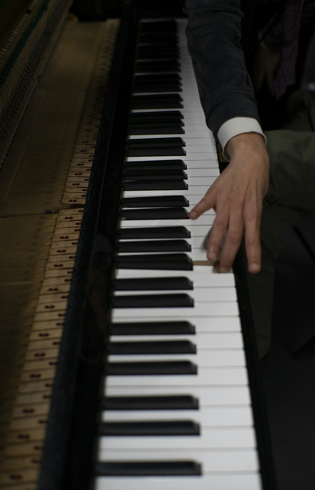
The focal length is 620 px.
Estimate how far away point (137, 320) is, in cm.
69.1
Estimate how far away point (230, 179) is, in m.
0.75
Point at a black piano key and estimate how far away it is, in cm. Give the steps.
Location: (148, 468)
Endpoints: (95, 468), (200, 468)
Span in pixels = 200 - 95 = 105 px
Real span ≈ 10.2 cm
Depth = focal length * real span / span in pixels = 620 * 10.2 / 105 = 60.2 cm
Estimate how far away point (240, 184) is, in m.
0.74
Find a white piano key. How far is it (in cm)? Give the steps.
Location: (186, 453)
Endpoints: (98, 453), (257, 460)
Span in pixels = sqrt((257 - 98)^2 + (460 - 453)^2) = 159 px
Real span ≈ 15.7 cm
Depth = focal length * real span / span in pixels = 620 * 15.7 / 159 = 61.2 cm
